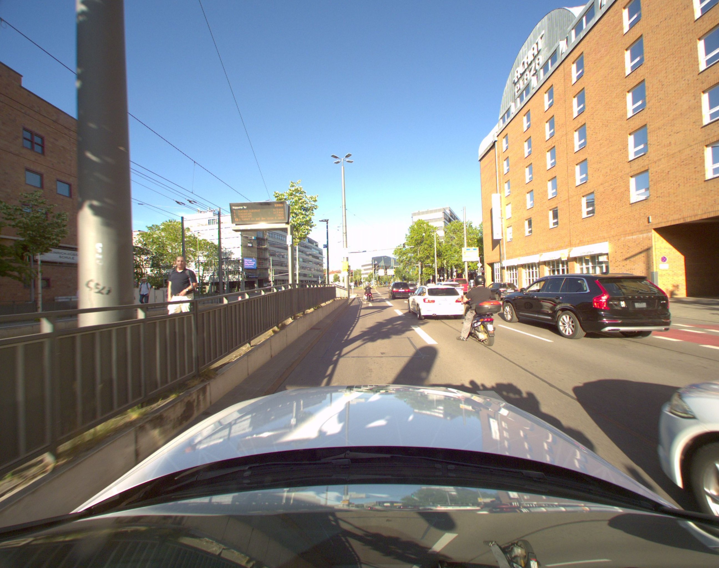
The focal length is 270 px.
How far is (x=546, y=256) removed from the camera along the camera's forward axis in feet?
84.1

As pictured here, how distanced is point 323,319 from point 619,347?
29.3 ft

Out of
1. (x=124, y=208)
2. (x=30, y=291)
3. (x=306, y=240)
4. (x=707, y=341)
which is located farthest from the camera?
(x=30, y=291)

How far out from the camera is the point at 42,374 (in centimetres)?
167

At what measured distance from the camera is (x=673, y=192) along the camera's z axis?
1517cm

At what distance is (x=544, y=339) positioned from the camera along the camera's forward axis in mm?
7170

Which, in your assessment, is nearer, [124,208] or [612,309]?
[124,208]

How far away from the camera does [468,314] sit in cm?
701

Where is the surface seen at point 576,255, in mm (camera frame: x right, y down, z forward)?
(17254, -2131, 21896)

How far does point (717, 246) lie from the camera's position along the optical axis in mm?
16248

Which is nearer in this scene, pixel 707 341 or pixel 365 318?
pixel 707 341

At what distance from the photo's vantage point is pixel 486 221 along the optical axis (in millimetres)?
39081

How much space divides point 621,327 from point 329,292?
11357mm

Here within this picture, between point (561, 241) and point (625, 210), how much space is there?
20.1 feet

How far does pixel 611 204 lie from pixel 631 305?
60.2 feet

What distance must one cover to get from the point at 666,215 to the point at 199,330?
2349 cm

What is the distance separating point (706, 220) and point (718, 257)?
3392 millimetres

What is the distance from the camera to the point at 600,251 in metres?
19.7

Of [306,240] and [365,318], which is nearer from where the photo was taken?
[365,318]

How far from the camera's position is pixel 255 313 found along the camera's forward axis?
190 inches

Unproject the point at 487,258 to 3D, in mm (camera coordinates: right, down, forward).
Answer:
(17924, -3371, 39279)

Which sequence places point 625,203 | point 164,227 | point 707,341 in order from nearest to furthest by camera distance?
point 707,341, point 625,203, point 164,227

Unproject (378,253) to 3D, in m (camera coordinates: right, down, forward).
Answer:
(1.99, -4.16, 39.25)
